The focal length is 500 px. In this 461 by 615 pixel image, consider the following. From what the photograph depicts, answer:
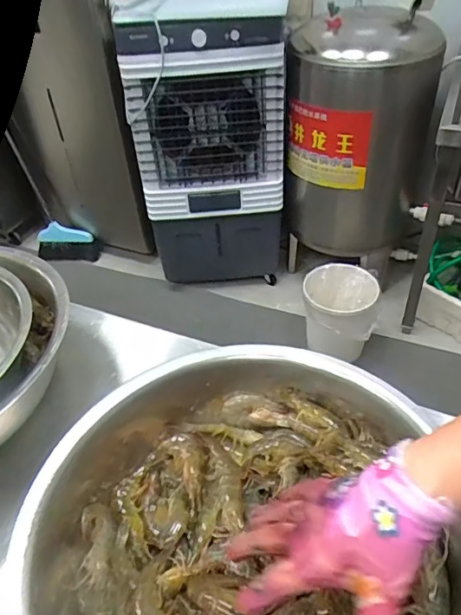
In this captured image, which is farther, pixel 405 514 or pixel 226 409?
pixel 226 409

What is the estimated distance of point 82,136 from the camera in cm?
179.4

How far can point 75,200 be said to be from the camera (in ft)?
6.63

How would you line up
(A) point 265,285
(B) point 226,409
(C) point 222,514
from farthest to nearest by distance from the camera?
(A) point 265,285 > (B) point 226,409 > (C) point 222,514

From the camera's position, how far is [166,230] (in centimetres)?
174.4

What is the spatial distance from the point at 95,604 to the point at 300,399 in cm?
27.0

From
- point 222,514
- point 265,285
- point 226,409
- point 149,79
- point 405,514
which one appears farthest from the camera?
point 265,285

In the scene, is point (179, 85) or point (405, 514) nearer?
point (405, 514)

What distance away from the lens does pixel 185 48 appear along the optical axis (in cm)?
136.5

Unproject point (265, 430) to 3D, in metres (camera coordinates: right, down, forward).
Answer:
(0.039, 0.136, 0.557)

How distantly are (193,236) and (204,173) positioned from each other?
9.26 inches

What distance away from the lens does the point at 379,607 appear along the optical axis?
33.8 cm

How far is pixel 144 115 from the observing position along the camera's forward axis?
1.47 metres

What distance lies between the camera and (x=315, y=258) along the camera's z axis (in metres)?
1.95

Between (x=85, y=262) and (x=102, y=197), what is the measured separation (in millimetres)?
306

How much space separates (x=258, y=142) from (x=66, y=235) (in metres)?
0.96

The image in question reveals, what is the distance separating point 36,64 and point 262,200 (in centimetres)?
88.7

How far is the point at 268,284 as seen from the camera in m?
1.94

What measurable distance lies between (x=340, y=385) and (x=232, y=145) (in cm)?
120.9

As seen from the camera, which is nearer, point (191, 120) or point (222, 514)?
point (222, 514)

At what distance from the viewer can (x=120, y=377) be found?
0.67m

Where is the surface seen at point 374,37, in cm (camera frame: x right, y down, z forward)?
(40.1, -75.1, 137.4)

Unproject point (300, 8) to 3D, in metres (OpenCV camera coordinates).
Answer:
(0.231, -0.992, 1.637)
